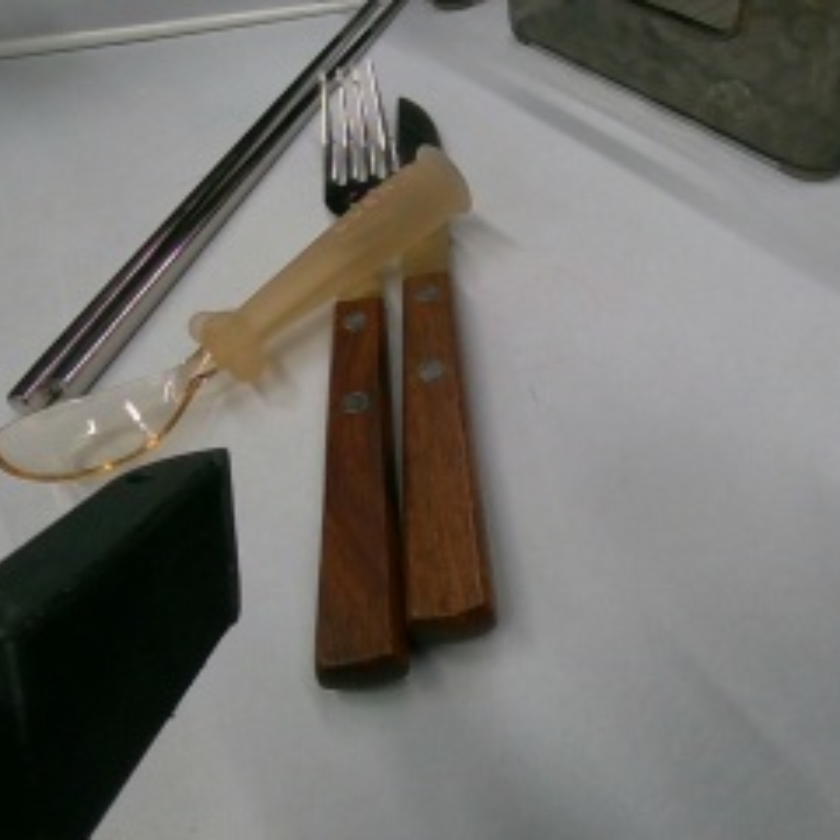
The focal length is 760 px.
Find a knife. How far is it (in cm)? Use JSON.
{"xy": [446, 551], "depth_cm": 14.0}
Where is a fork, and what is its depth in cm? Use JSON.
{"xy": [358, 607], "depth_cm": 13.6}
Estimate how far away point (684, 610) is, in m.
0.139
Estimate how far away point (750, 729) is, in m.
0.125
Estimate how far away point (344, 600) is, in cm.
13.8
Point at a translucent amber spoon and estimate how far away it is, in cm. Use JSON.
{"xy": [85, 435], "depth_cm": 17.0}
